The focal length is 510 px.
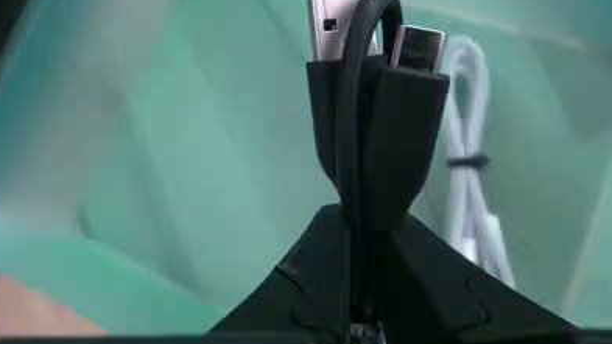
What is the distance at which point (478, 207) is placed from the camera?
21.4 centimetres

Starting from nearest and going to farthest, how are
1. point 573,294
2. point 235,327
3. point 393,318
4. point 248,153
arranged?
point 235,327
point 393,318
point 573,294
point 248,153

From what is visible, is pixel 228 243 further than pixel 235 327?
Yes

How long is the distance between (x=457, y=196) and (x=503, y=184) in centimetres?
2.1

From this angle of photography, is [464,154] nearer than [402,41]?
No

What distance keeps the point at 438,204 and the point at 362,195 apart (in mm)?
136

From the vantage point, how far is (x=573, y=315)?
0.201 m

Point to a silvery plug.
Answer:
[338, 16]

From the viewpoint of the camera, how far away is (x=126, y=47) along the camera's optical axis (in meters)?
0.284

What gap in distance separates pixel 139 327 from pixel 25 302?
2.69 inches

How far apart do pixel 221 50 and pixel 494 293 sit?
0.225 m

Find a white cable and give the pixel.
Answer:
(474,136)

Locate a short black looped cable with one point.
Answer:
(363, 72)

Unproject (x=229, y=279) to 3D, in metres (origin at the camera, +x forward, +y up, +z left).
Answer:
(0.242, -0.050, 0.036)

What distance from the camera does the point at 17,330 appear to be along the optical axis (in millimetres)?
267

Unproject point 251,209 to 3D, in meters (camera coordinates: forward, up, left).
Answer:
(0.246, -0.018, 0.026)

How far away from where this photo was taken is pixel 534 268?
20.7 centimetres

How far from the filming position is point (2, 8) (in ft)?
1.019

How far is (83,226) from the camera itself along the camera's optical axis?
0.269 meters

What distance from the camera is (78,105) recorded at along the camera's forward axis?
28.5 centimetres
